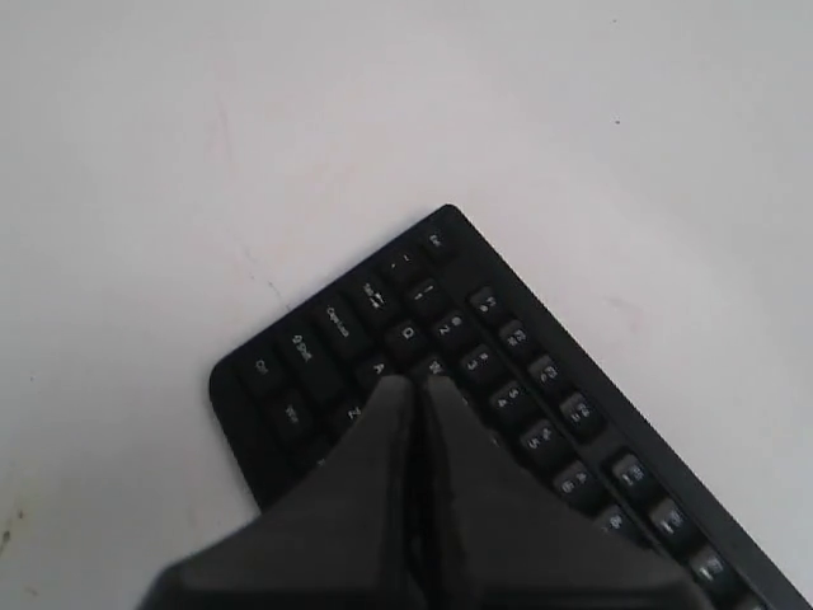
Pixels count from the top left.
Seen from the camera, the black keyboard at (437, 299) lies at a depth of 275 mm.
